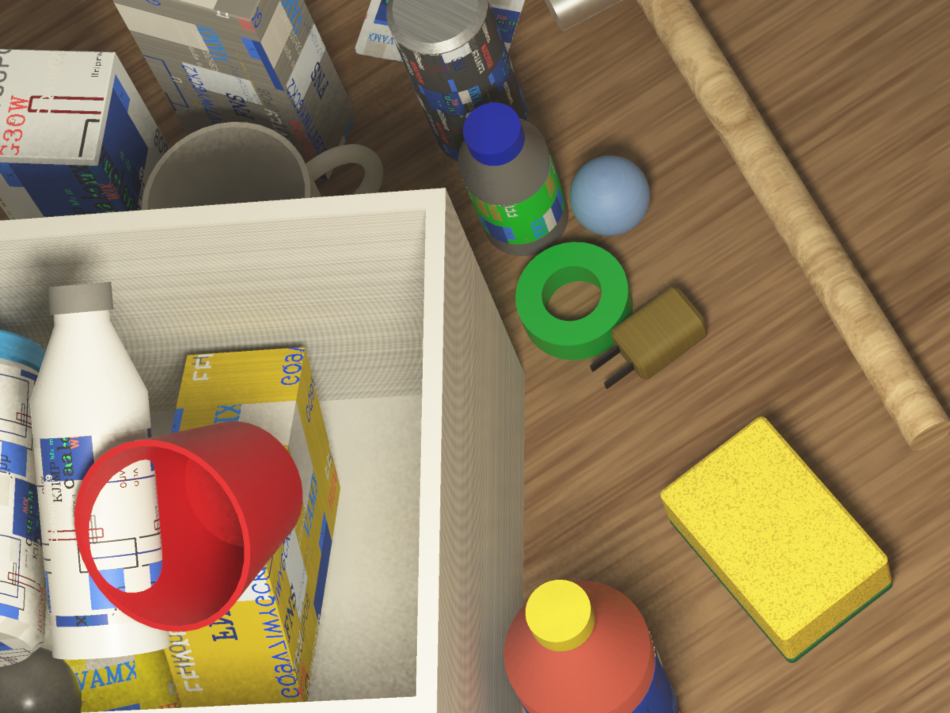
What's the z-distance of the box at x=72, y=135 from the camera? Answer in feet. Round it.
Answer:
6 ft.
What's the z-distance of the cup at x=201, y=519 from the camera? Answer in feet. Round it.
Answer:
5 ft.
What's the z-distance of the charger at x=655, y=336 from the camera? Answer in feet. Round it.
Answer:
6 ft.
